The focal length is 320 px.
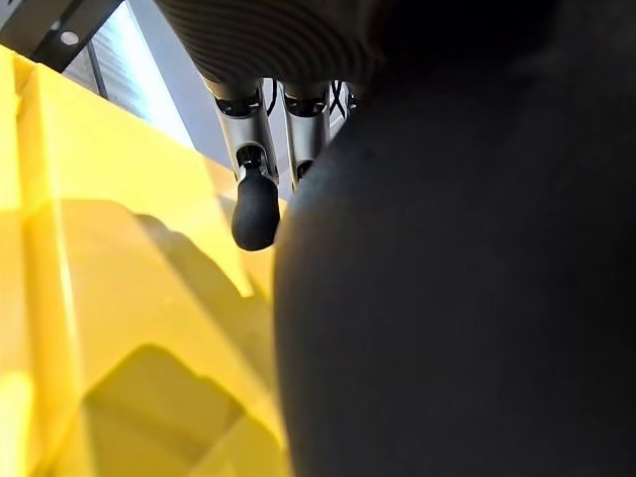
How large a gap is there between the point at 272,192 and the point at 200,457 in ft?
0.283

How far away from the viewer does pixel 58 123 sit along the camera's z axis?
113 mm

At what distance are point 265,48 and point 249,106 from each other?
3.8 cm

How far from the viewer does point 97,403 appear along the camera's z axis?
75 mm

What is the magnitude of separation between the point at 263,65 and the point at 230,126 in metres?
0.039

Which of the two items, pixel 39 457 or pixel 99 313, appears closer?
pixel 39 457

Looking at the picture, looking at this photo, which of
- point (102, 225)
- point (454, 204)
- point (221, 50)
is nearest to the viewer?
point (454, 204)

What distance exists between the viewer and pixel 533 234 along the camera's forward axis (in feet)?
0.130

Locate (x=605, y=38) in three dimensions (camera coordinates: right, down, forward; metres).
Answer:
(0.037, -0.026, 0.040)

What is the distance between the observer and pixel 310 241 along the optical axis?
0.211 feet

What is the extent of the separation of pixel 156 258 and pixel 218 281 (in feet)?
0.098

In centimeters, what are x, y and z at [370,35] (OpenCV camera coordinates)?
(1.0, -3.9, 6.3)

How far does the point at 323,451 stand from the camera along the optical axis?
59 mm

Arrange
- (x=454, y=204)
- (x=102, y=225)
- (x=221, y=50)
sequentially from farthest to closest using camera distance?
1. (x=102, y=225)
2. (x=221, y=50)
3. (x=454, y=204)

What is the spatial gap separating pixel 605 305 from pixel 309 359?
0.046m

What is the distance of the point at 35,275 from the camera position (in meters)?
0.081

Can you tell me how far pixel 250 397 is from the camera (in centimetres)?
11.6

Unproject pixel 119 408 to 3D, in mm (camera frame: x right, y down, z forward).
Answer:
(-50, 43, 79)

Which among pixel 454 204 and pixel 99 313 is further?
pixel 99 313

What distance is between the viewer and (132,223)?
0.386ft

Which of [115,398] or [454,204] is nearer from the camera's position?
[454,204]

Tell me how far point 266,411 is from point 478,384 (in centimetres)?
10.0

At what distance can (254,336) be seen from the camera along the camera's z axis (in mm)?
139
